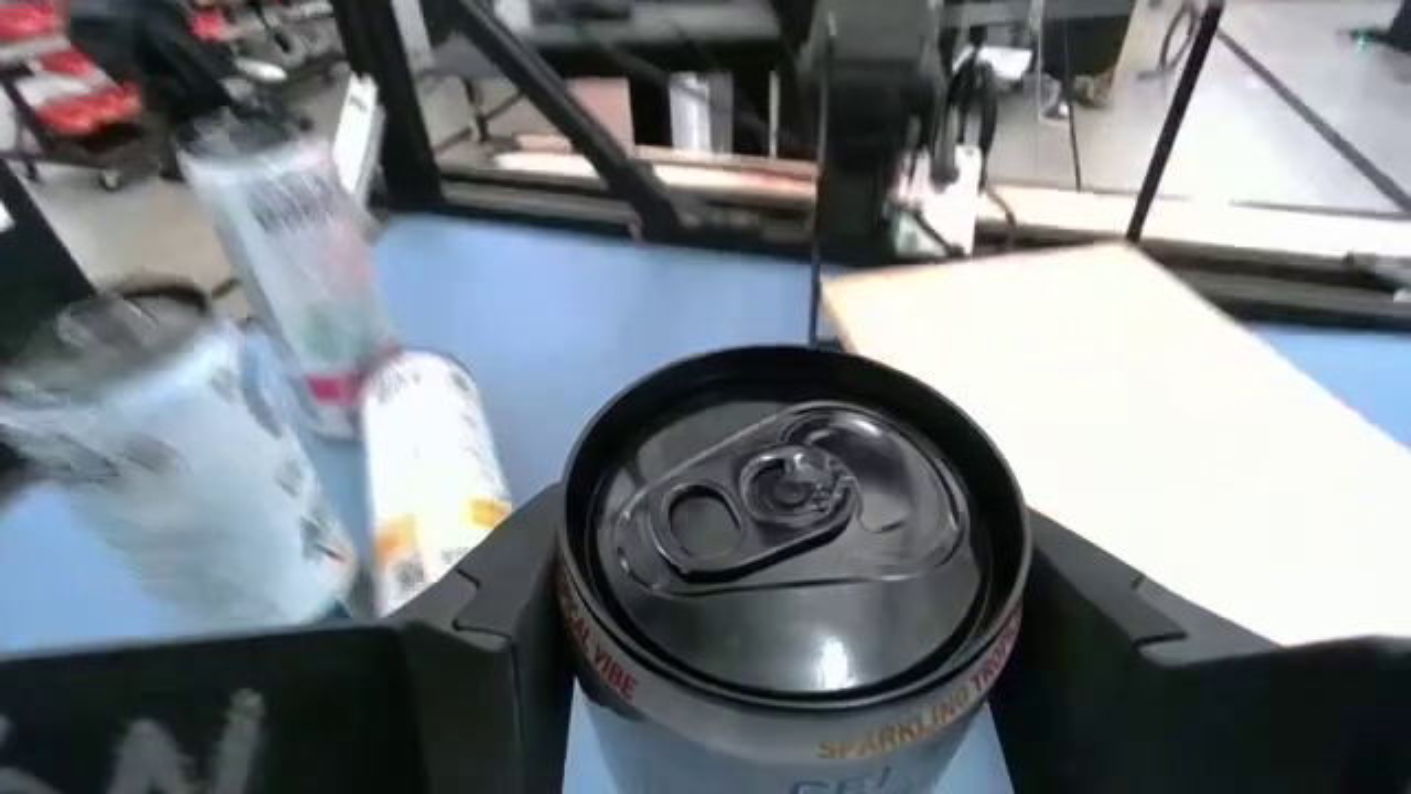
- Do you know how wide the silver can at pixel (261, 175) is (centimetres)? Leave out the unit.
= 5.7
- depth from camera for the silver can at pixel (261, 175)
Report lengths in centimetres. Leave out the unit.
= 28.6
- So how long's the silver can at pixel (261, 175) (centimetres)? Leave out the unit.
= 12.5
